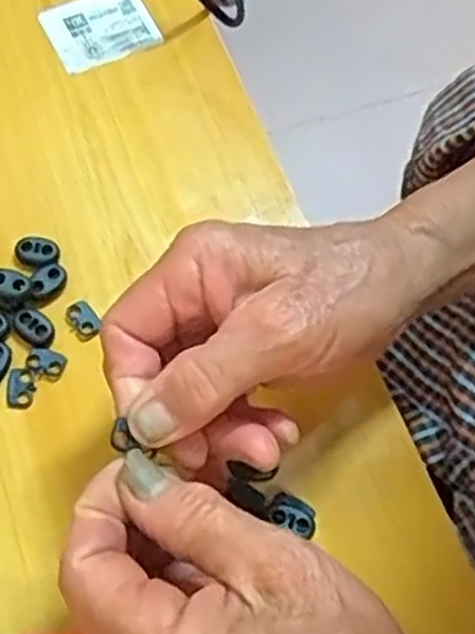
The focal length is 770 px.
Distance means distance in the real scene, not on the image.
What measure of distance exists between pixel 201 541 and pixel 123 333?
0.078 m

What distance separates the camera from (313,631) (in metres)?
0.225

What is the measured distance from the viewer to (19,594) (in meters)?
0.309

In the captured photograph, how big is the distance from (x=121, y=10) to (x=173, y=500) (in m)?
0.309

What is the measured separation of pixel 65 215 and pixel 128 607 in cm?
21.4

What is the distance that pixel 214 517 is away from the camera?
24.4 centimetres

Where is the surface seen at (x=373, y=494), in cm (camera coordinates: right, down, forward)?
(5.8, 7.9, 35.6)

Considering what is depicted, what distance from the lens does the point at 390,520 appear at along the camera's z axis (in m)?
0.357

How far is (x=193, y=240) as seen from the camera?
10.72 inches

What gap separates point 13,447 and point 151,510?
111 millimetres

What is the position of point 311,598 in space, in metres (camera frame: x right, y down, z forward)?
(0.020, 0.082, 0.230)

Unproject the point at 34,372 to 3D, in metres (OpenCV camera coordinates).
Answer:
(-0.095, 0.026, 0.347)

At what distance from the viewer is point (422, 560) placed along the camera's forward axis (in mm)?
356

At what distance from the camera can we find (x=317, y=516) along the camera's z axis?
0.346 meters

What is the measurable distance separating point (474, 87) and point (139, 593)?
0.285 metres

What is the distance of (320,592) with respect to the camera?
23.2 centimetres

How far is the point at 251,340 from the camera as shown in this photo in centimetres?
25.7
